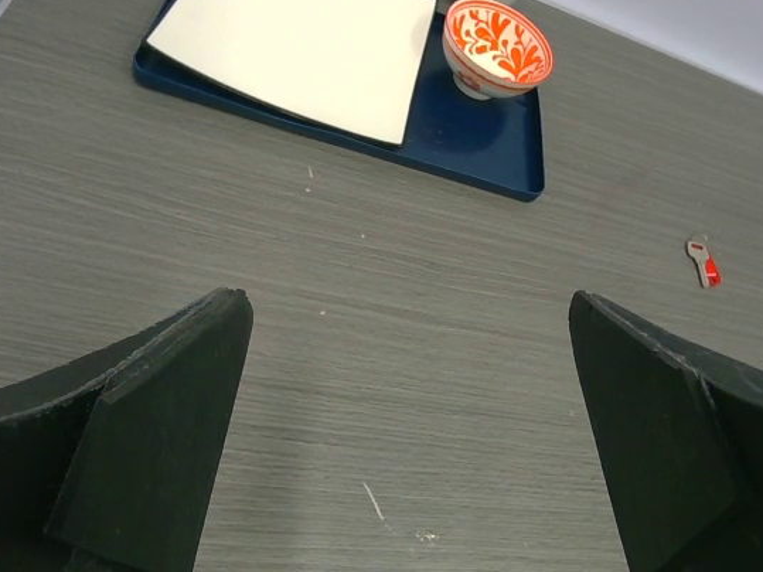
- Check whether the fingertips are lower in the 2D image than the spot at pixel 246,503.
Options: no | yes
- no
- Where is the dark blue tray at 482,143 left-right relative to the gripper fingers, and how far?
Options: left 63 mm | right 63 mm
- right 63 mm
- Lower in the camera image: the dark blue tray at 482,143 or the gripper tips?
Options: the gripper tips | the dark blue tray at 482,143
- the gripper tips
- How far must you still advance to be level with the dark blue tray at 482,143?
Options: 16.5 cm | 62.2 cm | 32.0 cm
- 32.0 cm
